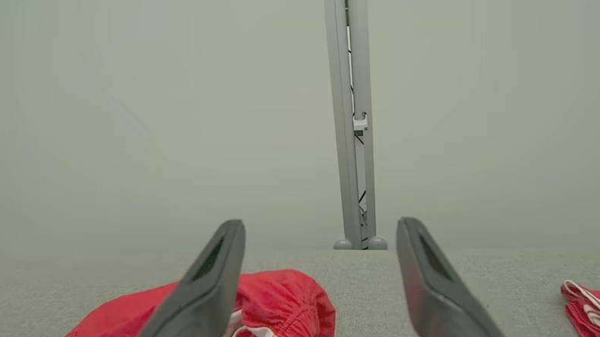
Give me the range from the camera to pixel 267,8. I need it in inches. around 27.3 inches
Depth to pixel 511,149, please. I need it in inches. around 26.4 inches
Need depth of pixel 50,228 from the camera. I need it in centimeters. around 91.7 centimeters
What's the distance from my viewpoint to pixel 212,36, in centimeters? around 72.4 centimeters
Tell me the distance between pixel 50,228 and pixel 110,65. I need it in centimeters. around 44.0 centimeters
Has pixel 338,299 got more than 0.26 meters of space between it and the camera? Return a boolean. true
